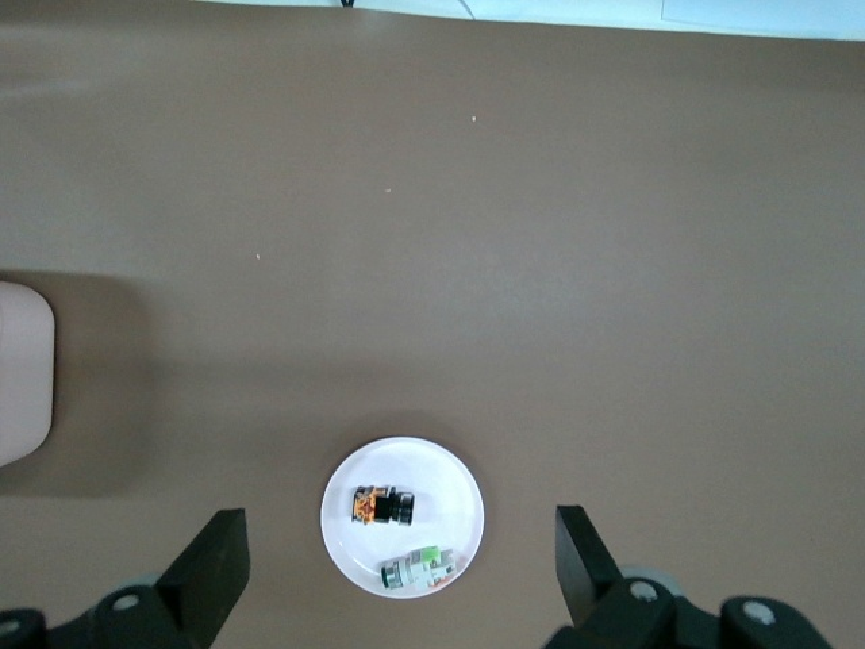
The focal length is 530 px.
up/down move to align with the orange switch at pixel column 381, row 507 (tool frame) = 0.186 m down
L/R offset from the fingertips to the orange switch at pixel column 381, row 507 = 0.045 m to the left
